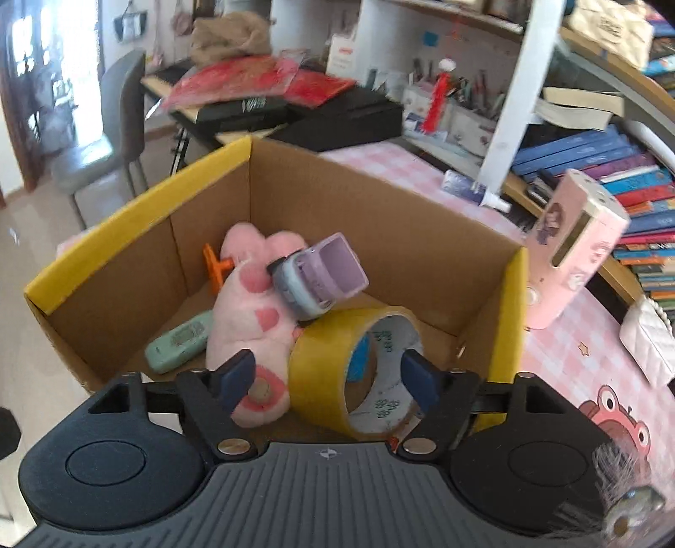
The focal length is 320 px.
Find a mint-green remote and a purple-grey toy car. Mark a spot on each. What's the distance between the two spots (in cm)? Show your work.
Mint-green remote: pixel (179, 342), depth: about 21.5 cm
Purple-grey toy car: pixel (317, 278), depth: about 18.0 cm
Offset across the image: about 11.4 cm
Depth offset = 21.5 - 18.0 = 3.5 cm
Straight-line distance = sqrt(offset across the image^2 + depth offset^2) = sqrt(11.4^2 + 3.5^2) = 11.9 cm
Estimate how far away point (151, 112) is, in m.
0.57
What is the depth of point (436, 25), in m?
0.59
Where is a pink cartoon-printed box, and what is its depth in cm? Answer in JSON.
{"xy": [574, 249], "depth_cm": 21.3}
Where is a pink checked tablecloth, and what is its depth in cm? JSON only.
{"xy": [570, 350], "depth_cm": 27.7}
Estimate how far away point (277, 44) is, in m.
0.79
